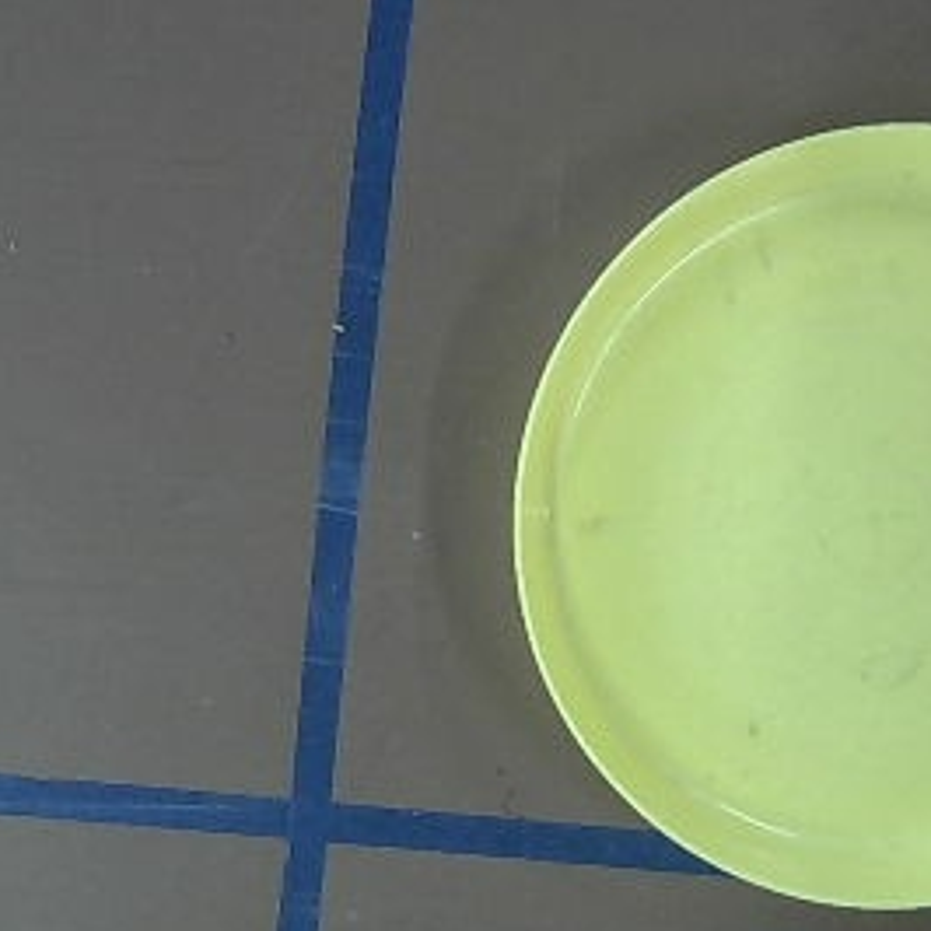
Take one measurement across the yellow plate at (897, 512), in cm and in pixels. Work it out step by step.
Real span: about 18.5 cm
Edges: (897, 124), (897, 908)
Span in the image = 908 - 124 = 784 px
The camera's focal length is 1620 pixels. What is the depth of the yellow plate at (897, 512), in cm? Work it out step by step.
Distance from the camera = focal length * real span / span in the image = 1620 * 18.5 / 784 = 38.2 cm
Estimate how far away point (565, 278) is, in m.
0.387
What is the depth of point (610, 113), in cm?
38.5
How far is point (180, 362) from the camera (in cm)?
38.4
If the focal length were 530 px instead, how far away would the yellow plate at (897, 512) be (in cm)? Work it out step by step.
Distance from the camera = focal length * real span / span in the image = 530 * 18.5 / 784 = 12.5 cm
